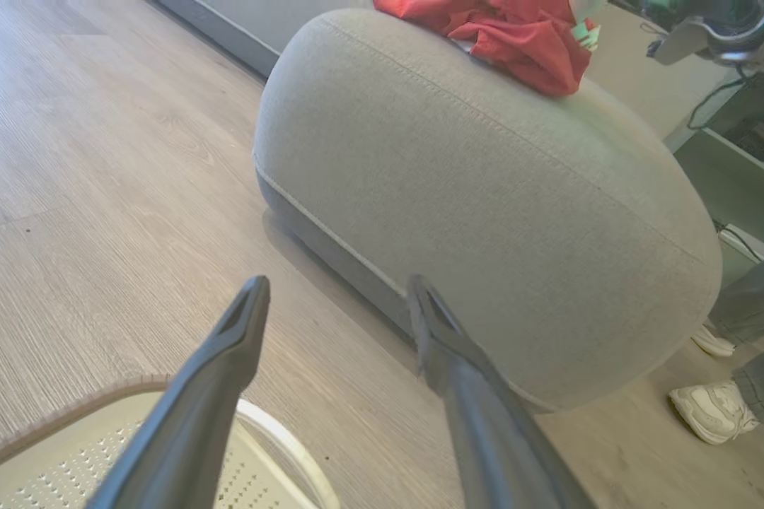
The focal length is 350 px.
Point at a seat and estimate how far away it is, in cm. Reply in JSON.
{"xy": [462, 213], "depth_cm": 36.7}
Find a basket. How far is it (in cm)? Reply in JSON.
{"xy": [77, 454], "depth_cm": 22.5}
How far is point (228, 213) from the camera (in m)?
0.61
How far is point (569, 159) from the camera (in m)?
0.32
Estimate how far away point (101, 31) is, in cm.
92.6
